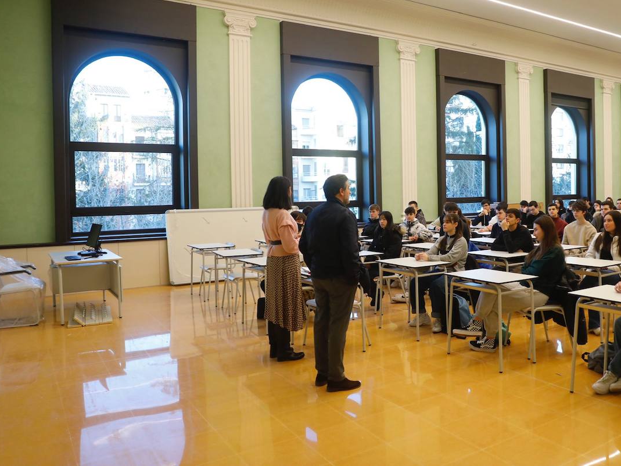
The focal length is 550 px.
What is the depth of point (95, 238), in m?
6.219
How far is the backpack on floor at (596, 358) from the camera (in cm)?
411.3
